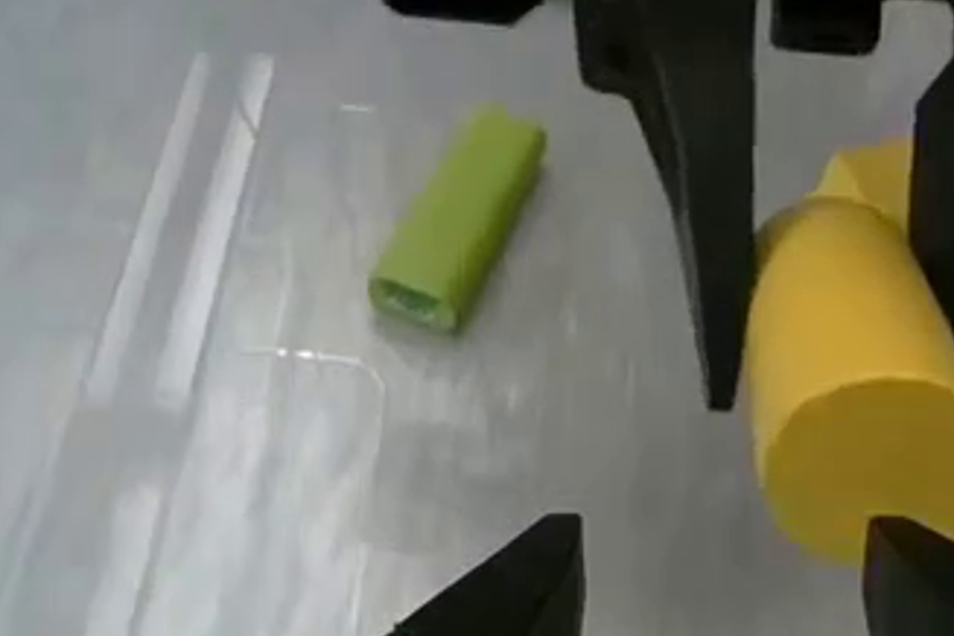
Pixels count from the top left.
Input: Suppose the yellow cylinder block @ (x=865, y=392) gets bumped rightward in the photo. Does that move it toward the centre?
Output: No.
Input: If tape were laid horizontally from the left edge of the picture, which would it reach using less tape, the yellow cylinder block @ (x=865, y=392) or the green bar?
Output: The green bar.
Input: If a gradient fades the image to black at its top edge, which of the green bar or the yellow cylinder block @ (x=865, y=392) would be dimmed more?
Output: The green bar.
